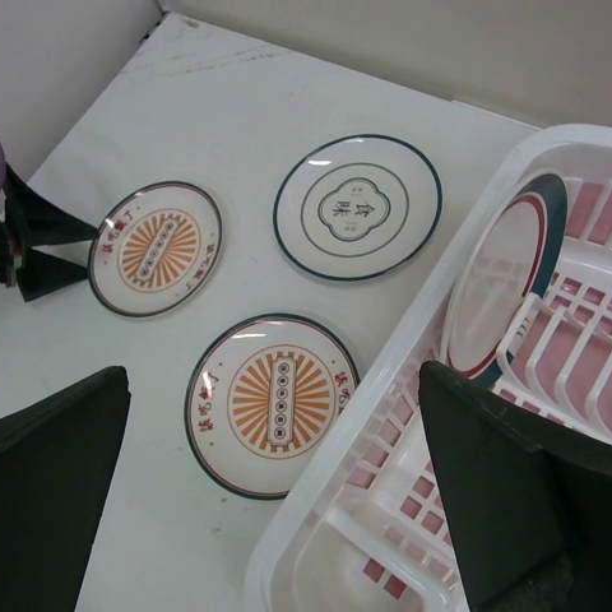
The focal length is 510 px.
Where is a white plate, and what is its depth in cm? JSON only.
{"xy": [153, 254], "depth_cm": 60.4}
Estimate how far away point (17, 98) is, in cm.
71.7
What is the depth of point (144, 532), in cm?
48.8
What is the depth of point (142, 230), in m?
0.621
